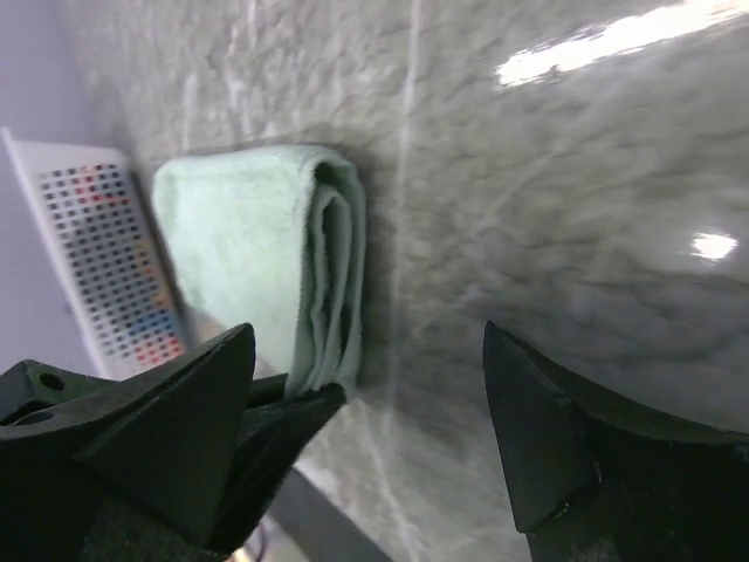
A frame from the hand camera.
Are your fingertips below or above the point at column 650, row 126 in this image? below
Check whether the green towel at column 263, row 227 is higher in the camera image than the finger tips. yes
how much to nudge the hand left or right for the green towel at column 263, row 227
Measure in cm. left by 6.0
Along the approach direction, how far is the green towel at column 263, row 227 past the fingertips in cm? 9.7
